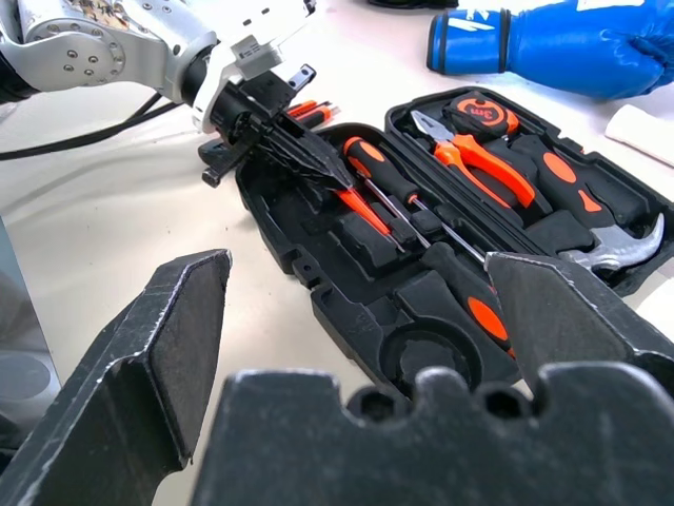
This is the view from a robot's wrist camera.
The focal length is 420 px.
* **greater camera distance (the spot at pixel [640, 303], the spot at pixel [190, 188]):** The spot at pixel [190, 188].
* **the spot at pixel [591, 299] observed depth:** 66 millimeters.
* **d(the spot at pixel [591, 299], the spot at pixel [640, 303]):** 244 millimeters.
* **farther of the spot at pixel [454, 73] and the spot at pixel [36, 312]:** The spot at pixel [454, 73].
